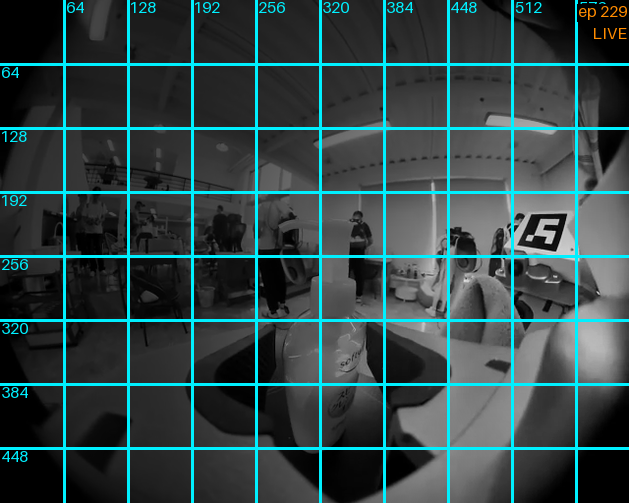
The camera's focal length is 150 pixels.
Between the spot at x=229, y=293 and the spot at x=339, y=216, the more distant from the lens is the spot at x=339, y=216.
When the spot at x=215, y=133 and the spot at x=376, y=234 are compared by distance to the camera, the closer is the spot at x=215, y=133.
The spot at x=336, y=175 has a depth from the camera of 3.79m.
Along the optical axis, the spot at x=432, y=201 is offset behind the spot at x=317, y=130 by 0.59m.
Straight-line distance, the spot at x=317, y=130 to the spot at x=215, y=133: 1.67m.
